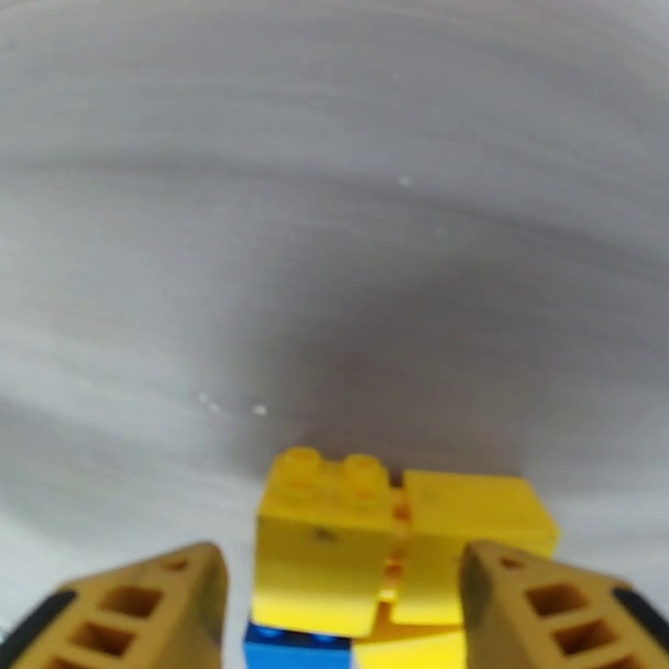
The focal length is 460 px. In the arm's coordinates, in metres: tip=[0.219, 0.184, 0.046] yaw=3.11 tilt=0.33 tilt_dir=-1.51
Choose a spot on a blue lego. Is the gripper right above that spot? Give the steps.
Blue lego: at (271, 649)
Spot straight below the gripper: (360, 552)
Error right in the picture ~ -0.025 m
Error up in the picture ~ -0.041 m
Picture right, in the arm's axes = (cos(yaw), sin(yaw)) = (cos(3.11), sin(3.11)) = (-1.000, 0.032)
Picture up, in the arm's axes = (-sin(yaw), cos(yaw)) = (-0.032, -1.000)
Move = error right * picture right + error up * picture up = -0.025 * (-1.000, 0.032) + (-0.041) * (-0.032, -1.000) = (0.026, 0.040) m
Goal = tip + move = (0.219, 0.184) + (0.026, 0.040) = (0.245, 0.224) m
Distance to move = sqrt(0.026**2 + 0.040**2) = 0.048 m
Lined up (within 0.02 m)? 0.048 >= 0.02, so no
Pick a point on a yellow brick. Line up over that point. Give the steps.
Yellow brick: at (326, 512)
Spot straight below the gripper: (360, 552)
Error right in the picture ~ -0.007 m
Error up in the picture ~ 0.008 m
Picture right, in the arm's axes = (cos(yaw), sin(yaw)) = (cos(3.11), sin(3.11)) = (-1.000, 0.032)
Picture up, in the arm's axes = (-sin(yaw), cos(yaw)) = (-0.032, -1.000)
Move = error right * picture right + error up * picture up = -0.007 * (-1.000, 0.032) + 0.008 * (-0.032, -1.000) = (0.007, -0.008) m
Goal = tip + move = (0.219, 0.184) + (0.007, -0.008) = (0.226, 0.176) m
Distance to move = sqrt(0.007**2 + (-0.008)**2) = 0.011 m
Already lined up (within 0.02 m)? 0.011 < 0.02, so yes
